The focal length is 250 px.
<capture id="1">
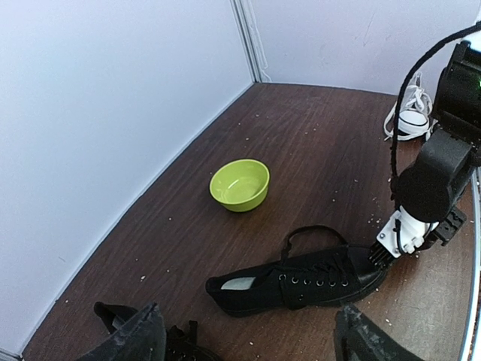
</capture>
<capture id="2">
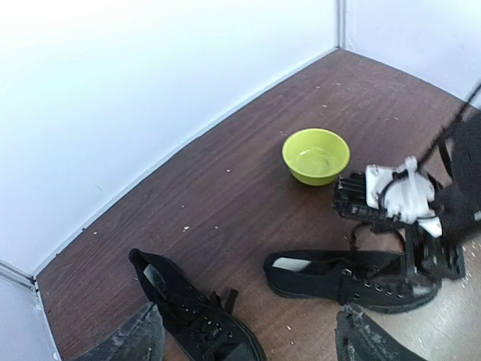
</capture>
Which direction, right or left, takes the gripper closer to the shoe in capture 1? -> right
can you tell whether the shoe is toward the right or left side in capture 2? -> right
